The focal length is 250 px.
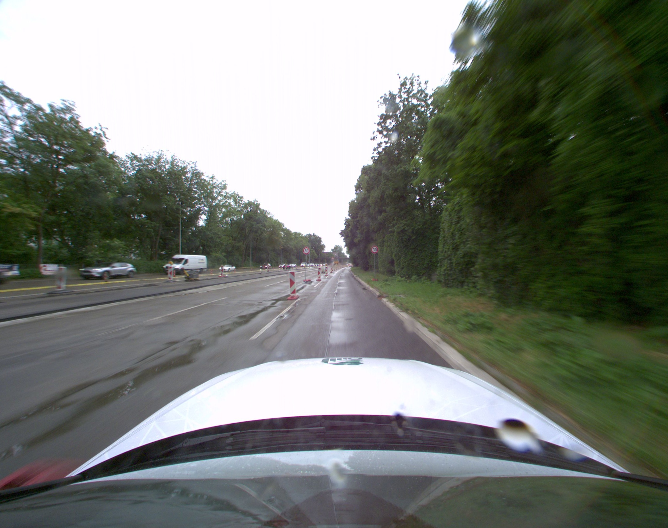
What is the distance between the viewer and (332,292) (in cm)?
1389

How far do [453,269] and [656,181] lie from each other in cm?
814

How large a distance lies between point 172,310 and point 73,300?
499cm

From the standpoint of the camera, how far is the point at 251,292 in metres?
13.6

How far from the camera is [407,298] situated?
951 centimetres

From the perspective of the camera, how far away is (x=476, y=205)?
8.40 m

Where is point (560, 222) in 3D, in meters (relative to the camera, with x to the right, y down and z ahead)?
(5.17, -0.92, 5.84)

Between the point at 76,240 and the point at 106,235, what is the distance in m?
4.64

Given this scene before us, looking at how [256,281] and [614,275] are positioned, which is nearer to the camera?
[614,275]

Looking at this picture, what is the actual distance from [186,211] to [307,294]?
36605mm

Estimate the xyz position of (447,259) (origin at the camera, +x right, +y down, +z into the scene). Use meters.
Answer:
(5.22, -0.14, 12.01)

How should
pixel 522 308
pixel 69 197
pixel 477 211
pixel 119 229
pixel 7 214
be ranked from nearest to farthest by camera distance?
pixel 522 308 → pixel 477 211 → pixel 7 214 → pixel 69 197 → pixel 119 229

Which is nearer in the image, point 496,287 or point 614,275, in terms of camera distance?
point 614,275

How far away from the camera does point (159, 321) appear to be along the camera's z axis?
267 inches

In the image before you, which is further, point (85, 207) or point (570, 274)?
point (85, 207)

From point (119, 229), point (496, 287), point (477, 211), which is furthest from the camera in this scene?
point (119, 229)

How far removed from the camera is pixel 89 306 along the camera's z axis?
30.1 feet

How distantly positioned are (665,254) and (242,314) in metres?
9.19

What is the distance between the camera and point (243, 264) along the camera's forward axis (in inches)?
2466

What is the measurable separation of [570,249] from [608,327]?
1.80 meters

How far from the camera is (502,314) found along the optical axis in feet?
19.3

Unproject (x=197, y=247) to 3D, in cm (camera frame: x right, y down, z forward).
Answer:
(-2665, -274, 4699)

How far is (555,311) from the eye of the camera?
224 inches
